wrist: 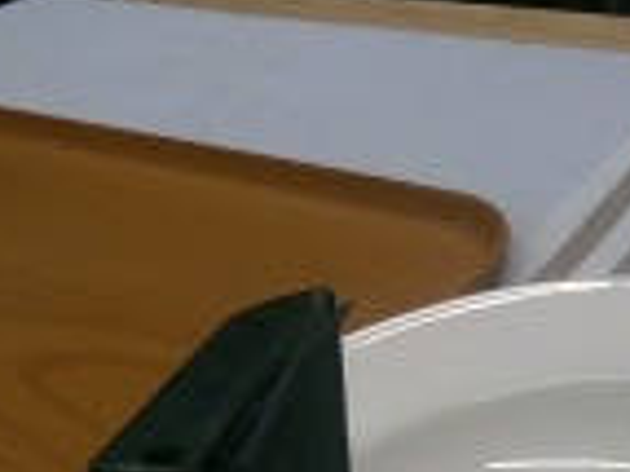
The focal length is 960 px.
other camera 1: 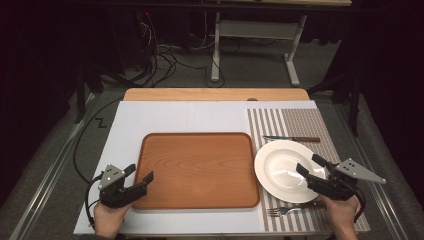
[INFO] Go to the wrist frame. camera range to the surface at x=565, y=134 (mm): 391
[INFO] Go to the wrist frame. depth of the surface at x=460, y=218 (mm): 334
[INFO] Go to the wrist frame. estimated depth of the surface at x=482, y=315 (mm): 236
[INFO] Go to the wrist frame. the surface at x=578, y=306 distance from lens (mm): 229
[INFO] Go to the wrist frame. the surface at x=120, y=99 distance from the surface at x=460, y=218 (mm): 251
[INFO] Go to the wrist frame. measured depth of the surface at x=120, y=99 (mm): 531
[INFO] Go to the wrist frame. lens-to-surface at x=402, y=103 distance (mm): 454
